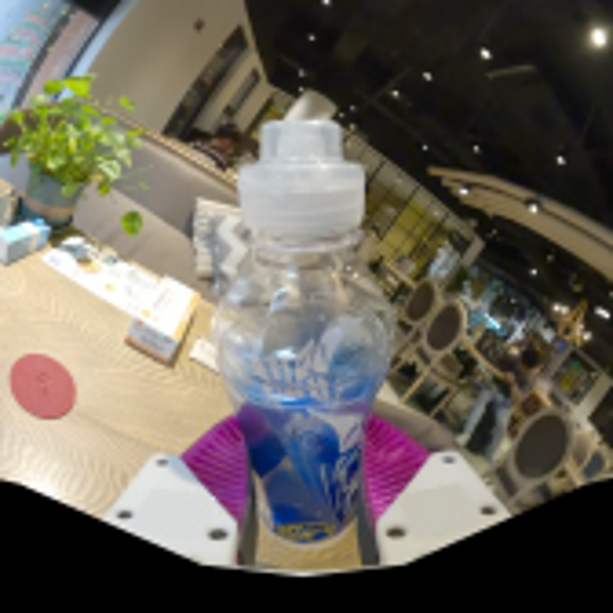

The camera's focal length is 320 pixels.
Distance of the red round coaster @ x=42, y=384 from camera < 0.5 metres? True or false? true
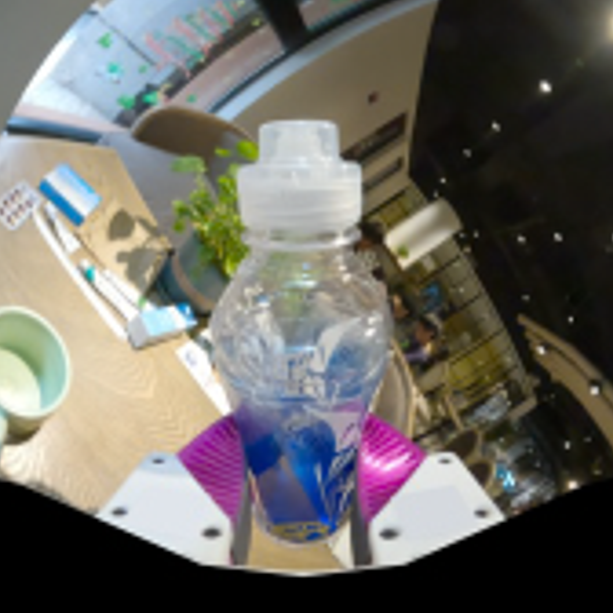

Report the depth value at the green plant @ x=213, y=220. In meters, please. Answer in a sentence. The camera's distance to the green plant @ x=213, y=220 comes out to 0.44 metres.
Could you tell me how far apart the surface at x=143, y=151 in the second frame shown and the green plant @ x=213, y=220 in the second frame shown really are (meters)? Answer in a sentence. From the surface at x=143, y=151 in the second frame shown to the green plant @ x=213, y=220 in the second frame shown it is 0.93 metres.
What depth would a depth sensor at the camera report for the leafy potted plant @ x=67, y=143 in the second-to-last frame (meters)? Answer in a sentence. Relative to the camera, the leafy potted plant @ x=67, y=143 in the second-to-last frame sits at a depth of 0.35 metres.
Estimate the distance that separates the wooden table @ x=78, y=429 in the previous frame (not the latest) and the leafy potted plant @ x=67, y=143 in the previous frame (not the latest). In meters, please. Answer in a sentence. Taking depth into account, the wooden table @ x=78, y=429 in the previous frame (not the latest) and the leafy potted plant @ x=67, y=143 in the previous frame (not the latest) are 0.43 metres apart.
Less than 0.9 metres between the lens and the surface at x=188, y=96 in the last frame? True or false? false
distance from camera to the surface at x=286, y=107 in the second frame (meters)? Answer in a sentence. The surface at x=286, y=107 in the second frame is at a depth of 1.77 metres.
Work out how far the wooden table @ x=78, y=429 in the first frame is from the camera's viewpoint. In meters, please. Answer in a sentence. The range from the camera to the wooden table @ x=78, y=429 in the first frame is 0.25 metres.
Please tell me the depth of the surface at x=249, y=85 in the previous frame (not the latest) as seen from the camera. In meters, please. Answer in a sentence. Judging by eye, the surface at x=249, y=85 in the previous frame (not the latest) is 4.54 metres from the camera.
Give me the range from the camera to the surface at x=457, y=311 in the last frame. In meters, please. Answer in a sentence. The surface at x=457, y=311 in the last frame has a depth from the camera of 5.85 metres.
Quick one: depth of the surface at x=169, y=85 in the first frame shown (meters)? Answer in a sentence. The surface at x=169, y=85 in the first frame shown is at a depth of 2.24 metres.
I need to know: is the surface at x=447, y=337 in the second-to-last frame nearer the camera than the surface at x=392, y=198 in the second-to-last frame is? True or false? true
